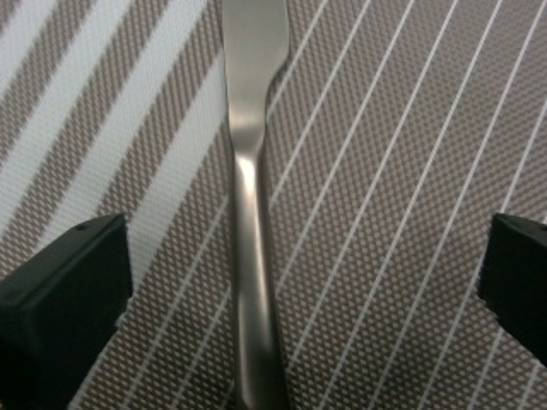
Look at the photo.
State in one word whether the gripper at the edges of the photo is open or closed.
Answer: Open
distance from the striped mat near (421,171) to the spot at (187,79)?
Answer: They're about 7.8 cm apart.
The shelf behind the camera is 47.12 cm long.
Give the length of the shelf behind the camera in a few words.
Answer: 47.12 cm
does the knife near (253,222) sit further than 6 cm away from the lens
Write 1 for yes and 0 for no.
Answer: 1
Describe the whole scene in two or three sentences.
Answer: A silver metal table knife lies on a grey-brown woven mat with pale diagonal stripes. The dark fingers of a gripper are visible at the left and right edges, on either side of the knife.
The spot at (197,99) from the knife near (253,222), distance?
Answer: I get 4.3 cm.
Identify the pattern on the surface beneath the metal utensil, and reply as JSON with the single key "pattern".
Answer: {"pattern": "striped"}
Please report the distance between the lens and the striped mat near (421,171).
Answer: About 11.4 cm.
